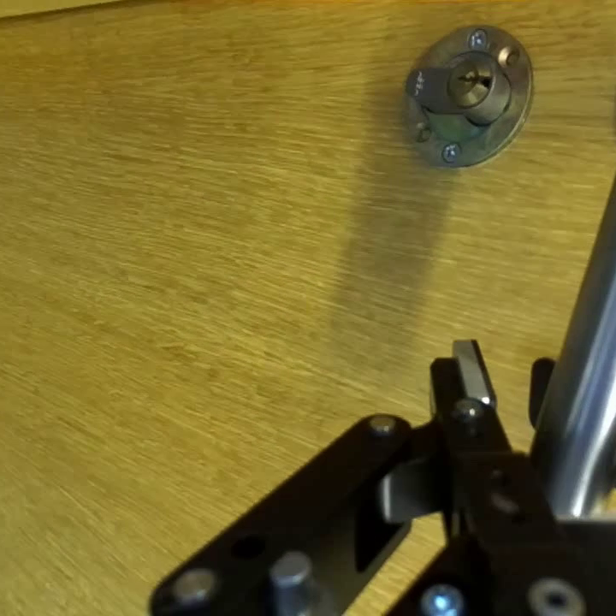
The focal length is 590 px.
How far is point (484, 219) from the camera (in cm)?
20.0
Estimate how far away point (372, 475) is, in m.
0.11
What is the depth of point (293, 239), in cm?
24.9
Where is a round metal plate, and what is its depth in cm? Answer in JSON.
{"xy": [457, 144], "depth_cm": 20.4}
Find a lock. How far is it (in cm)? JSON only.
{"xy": [468, 79], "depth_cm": 18.5}
